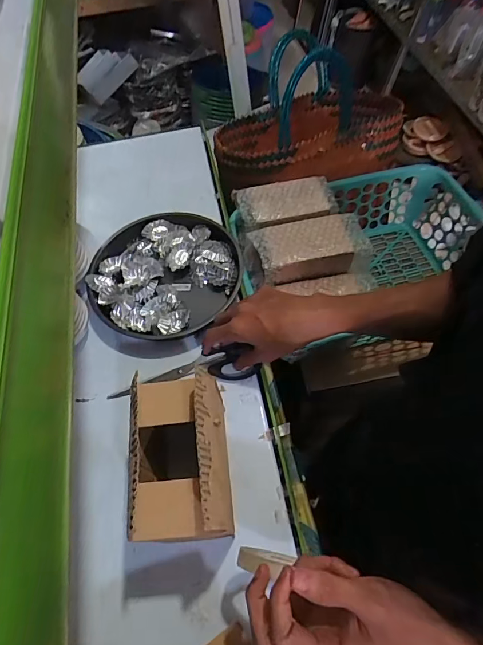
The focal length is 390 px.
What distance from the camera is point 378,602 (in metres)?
0.25

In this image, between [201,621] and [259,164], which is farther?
[259,164]

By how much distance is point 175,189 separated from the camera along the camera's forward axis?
0.67 meters

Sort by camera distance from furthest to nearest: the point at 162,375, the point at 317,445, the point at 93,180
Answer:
the point at 317,445
the point at 93,180
the point at 162,375

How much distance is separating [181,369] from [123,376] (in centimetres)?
7.8

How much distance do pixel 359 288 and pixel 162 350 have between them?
1.074ft

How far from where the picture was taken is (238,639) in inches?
13.38

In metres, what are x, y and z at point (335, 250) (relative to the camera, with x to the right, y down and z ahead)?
(0.146, -0.112, 0.601)

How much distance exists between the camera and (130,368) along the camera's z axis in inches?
20.32

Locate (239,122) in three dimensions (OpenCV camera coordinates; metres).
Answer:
(-0.004, -0.426, 0.823)

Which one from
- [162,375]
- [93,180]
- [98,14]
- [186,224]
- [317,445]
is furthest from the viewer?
[98,14]

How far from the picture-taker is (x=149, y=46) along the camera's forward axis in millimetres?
1836

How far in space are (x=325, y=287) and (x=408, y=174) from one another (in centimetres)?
35.5

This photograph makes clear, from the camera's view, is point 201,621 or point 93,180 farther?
point 93,180

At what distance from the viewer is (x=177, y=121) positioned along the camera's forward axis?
6.437 feet

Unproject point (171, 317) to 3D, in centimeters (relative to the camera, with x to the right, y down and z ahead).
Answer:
(-9.6, -0.7, 52.9)

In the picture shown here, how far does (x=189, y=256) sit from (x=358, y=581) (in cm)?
44.6

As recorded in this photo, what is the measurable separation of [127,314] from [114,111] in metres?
1.74

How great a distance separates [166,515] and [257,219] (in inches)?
18.52

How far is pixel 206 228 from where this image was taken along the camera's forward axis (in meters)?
0.59

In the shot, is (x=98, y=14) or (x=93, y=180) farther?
(x=98, y=14)

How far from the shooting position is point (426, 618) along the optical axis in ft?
0.83

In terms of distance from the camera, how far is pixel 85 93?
181.2cm
